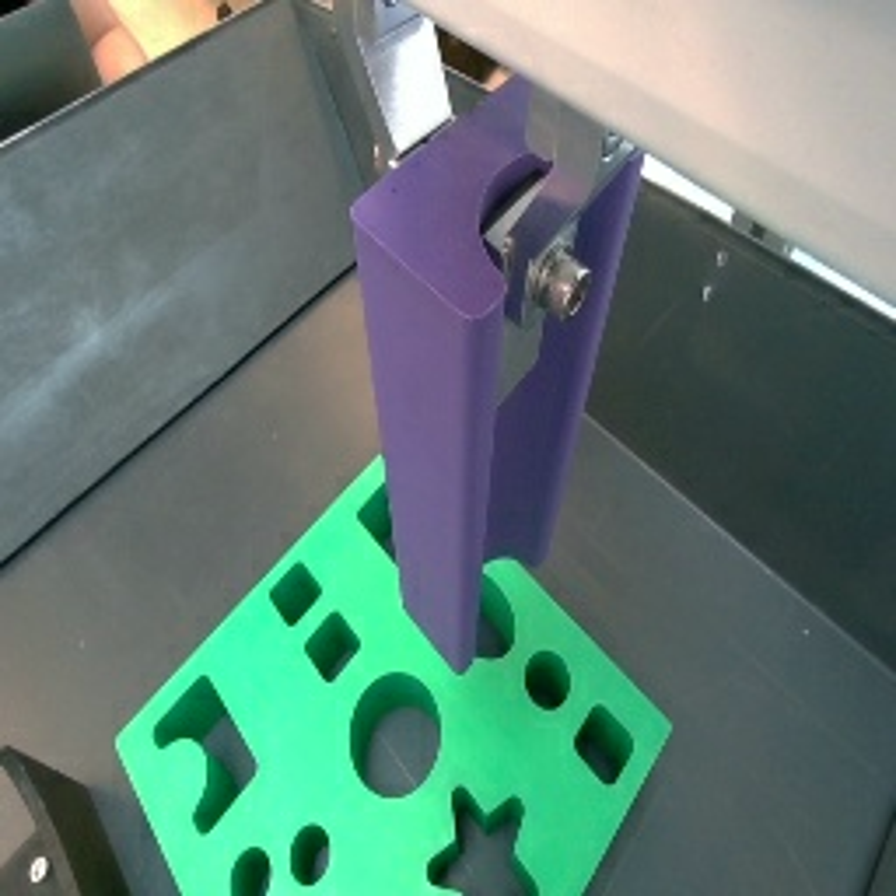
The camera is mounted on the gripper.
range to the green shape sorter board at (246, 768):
35 centimetres
